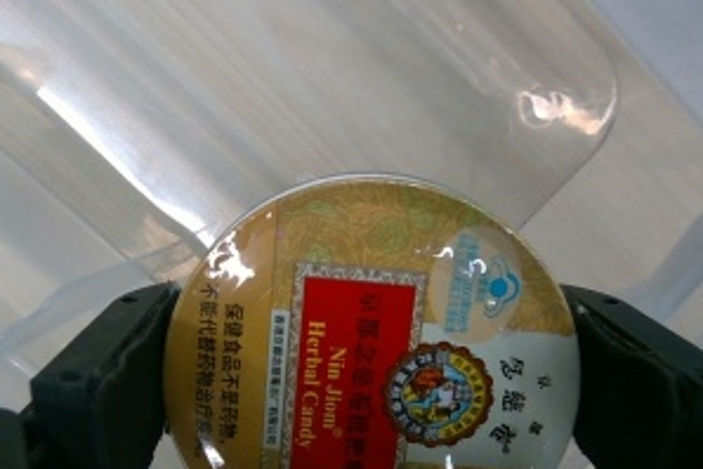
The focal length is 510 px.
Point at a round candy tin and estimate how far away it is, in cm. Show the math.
Position in the image: (371, 354)
Edge pixels: (166, 370), (576, 370)
Span in the image = 576 - 166 = 410 px
Physical span ~ 5.7 cm
Depth = focal length * physical span / span in the image = 510 * 5.7 / 410 = 7.1 cm
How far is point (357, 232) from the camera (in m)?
0.067
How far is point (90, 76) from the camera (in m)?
0.183
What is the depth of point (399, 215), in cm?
6.7
